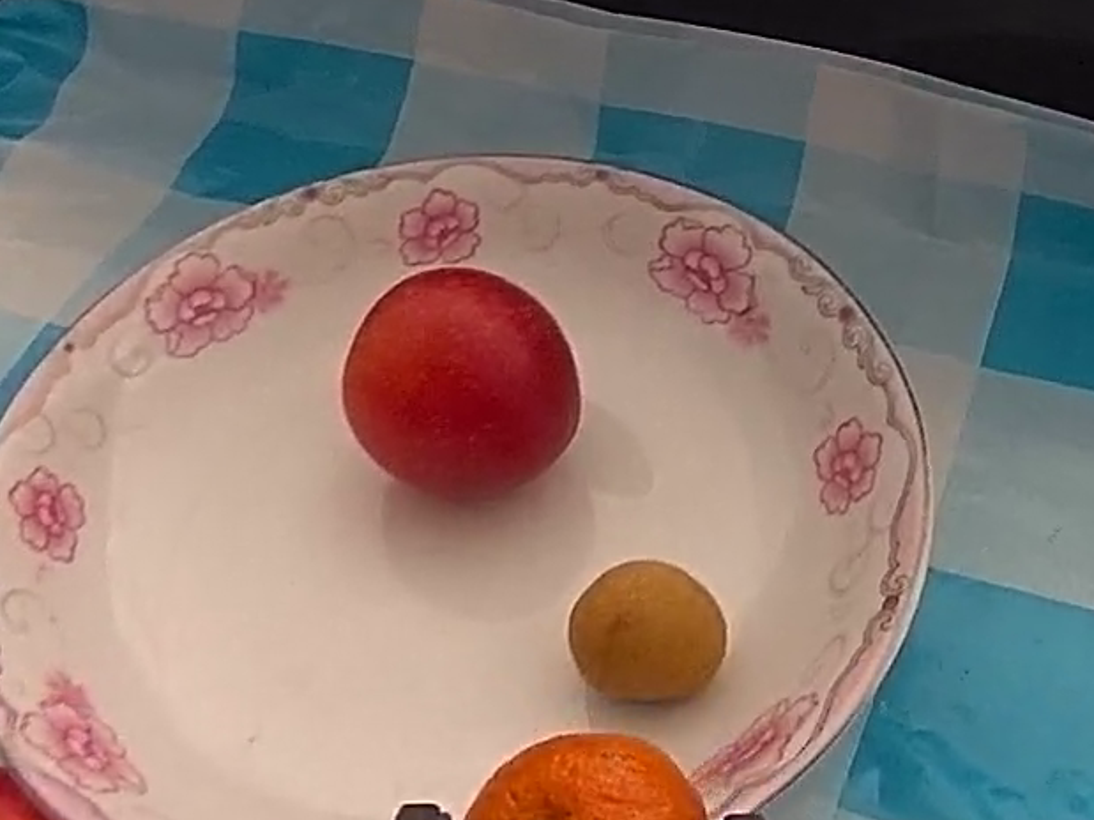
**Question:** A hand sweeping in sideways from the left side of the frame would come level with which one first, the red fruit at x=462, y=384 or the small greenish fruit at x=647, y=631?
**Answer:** The red fruit.

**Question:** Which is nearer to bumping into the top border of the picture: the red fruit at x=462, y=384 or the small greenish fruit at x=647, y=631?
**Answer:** The red fruit.

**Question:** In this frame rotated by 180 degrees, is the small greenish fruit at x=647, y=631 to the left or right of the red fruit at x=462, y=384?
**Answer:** Left.

